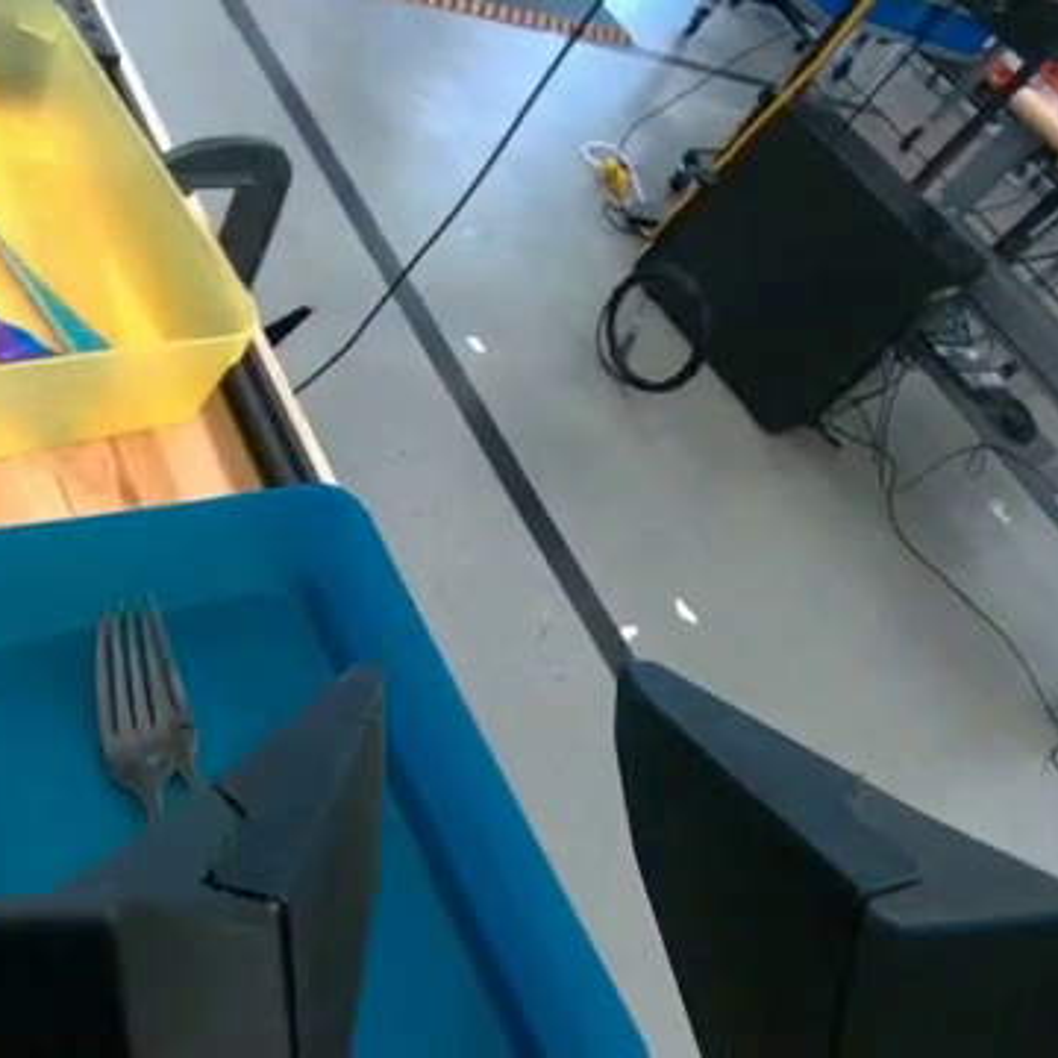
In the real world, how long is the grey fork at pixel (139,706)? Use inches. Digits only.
2.9
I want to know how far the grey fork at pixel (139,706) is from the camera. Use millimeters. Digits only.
365
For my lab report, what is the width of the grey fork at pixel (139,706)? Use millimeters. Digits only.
34
